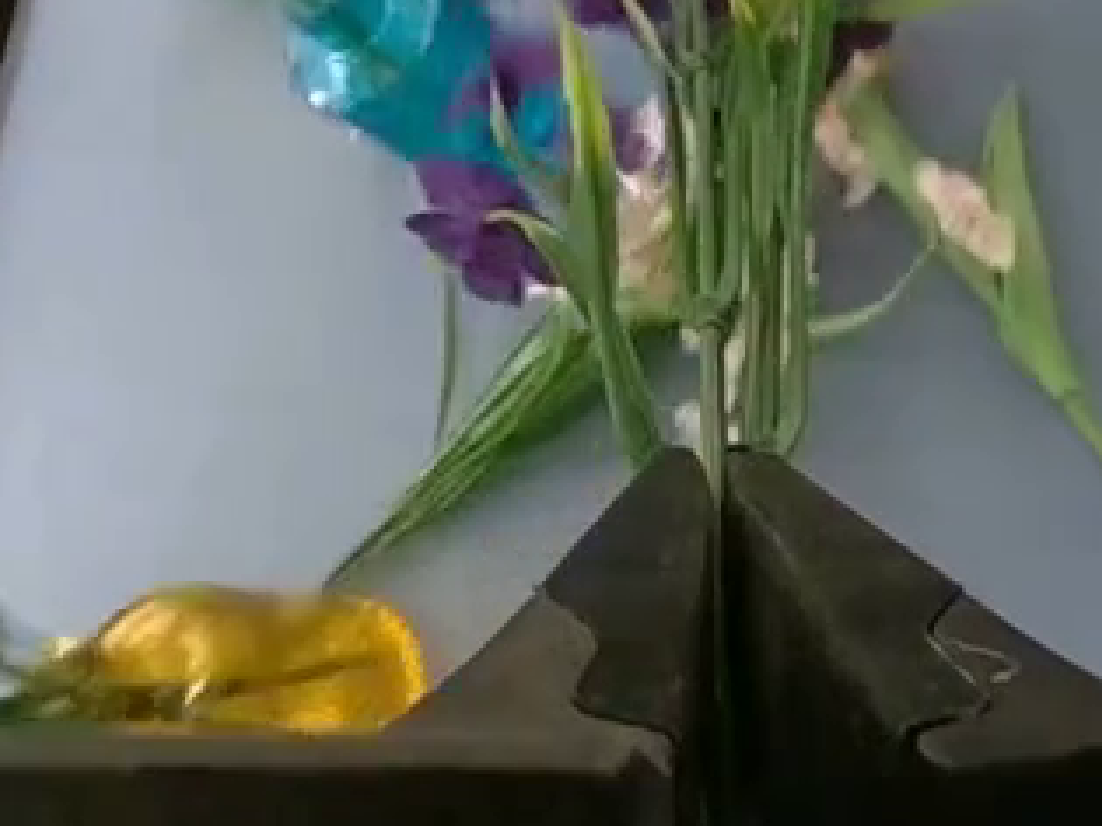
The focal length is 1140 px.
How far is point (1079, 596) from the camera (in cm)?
31.4
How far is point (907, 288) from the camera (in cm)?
35.7
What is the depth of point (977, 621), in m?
0.071
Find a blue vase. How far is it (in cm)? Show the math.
Pixel: (386, 26)
Edge pixels: (292, 54), (488, 54)
Size in the image = 488 - 292 = 196 px
True size: about 6.5 cm
Depth = focal length * true size / size in the image = 1140 * 6.5 / 196 = 37.8 cm
